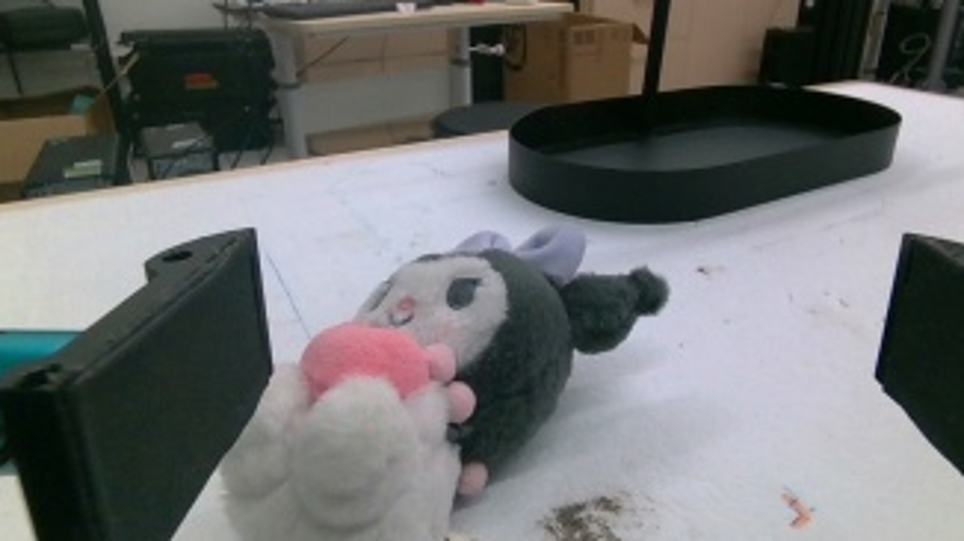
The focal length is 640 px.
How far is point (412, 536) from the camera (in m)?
0.124
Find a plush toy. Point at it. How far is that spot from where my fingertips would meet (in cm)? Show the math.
Where the fingertips would meet: at (563, 264), depth ≈ 11.4 cm
Plush toy: at (498, 303), depth ≈ 16.5 cm
Ahead = object depth - fingertip depth = 16.5 - 11.4 = 5.1 cm
Right of the fingertips ≈ -1.2 cm
Down from the fingertips ≈ 1.3 cm
Straight-line distance = sqrt(ahead^2 + right^2 + down^2) = sqrt(5.1^2 + (-1.2)^2 + 1.3^2) = 5.4 cm
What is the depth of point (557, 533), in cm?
15.9
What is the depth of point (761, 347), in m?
0.236
